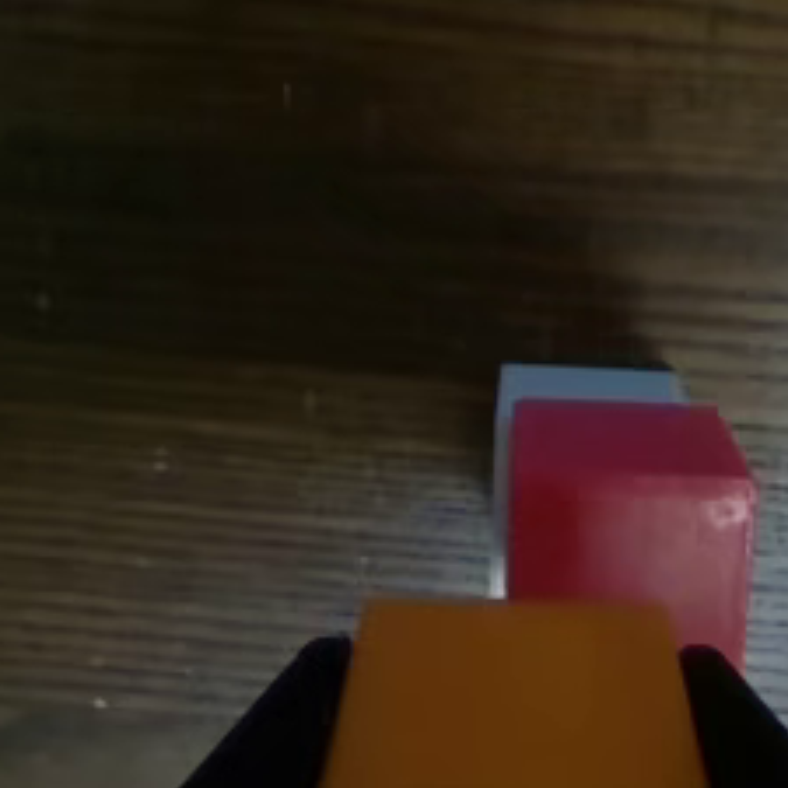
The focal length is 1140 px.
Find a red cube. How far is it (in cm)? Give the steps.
Pixel: (628, 471)
Endpoints: (510, 519), (751, 538)
Apparent size = √((751 − 510)² + (538 − 519)²) = 242 px
True size ≈ 2.6 cm
Depth = focal length × true size ÷ apparent size = 1140 × 2.6 ÷ 242 = 12.2 cm
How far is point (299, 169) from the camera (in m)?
0.165
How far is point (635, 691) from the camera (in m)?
0.084
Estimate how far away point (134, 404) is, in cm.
17.2
